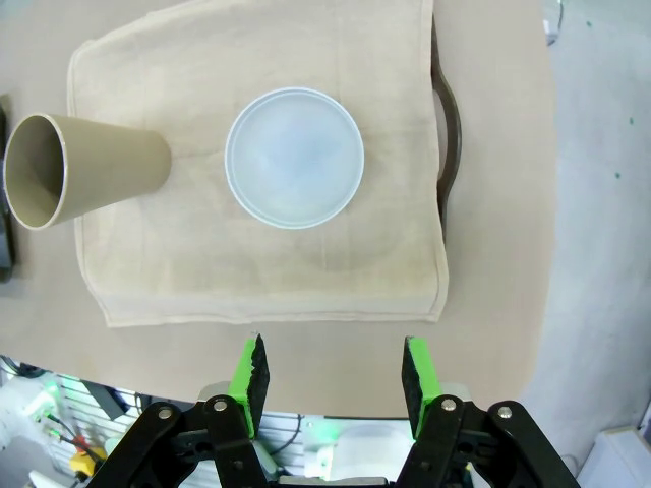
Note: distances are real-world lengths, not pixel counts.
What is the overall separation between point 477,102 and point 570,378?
1.511 metres

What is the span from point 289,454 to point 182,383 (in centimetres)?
30.0

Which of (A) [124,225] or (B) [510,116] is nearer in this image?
(B) [510,116]

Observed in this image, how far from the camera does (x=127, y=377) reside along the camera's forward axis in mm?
434

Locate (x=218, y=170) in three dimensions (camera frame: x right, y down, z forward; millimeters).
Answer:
(-107, -79, 346)

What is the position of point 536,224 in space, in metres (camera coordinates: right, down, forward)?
(0.210, -0.027, 0.329)

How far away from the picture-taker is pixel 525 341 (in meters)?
0.357

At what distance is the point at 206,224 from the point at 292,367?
0.593ft

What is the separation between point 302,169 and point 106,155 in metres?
0.170

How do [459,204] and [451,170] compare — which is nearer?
[451,170]

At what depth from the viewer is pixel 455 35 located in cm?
29.5

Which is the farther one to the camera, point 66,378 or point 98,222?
point 66,378

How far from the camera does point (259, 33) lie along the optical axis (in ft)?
1.006

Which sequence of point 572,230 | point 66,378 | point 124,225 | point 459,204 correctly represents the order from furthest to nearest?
point 572,230, point 66,378, point 124,225, point 459,204

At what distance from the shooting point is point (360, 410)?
399 mm

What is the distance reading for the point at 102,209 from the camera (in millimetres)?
365

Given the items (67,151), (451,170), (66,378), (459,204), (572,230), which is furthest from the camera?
(572,230)

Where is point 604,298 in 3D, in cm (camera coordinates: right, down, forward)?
(112.8, 19.3, 119.2)

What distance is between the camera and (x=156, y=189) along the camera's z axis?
0.349 metres

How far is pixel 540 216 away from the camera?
326 millimetres

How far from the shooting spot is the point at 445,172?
12.07 inches

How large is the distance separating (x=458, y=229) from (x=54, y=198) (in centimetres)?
37.2

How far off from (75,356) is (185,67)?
428 millimetres
